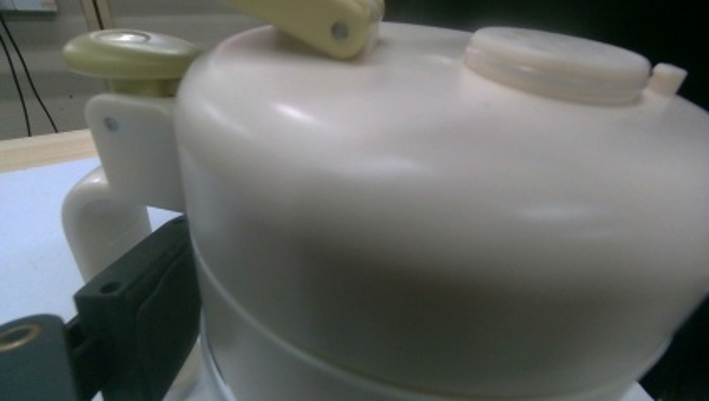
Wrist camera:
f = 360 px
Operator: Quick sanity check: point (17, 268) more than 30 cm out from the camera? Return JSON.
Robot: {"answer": false}
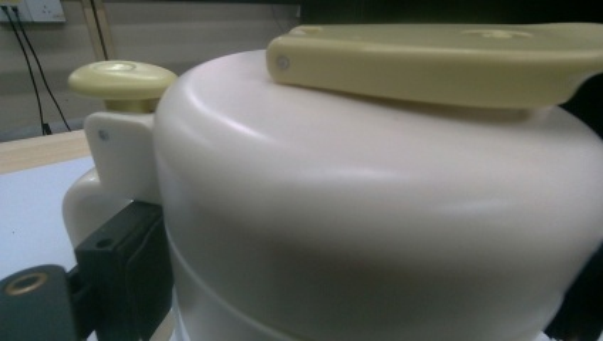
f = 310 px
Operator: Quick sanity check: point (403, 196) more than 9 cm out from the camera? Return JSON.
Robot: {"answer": false}
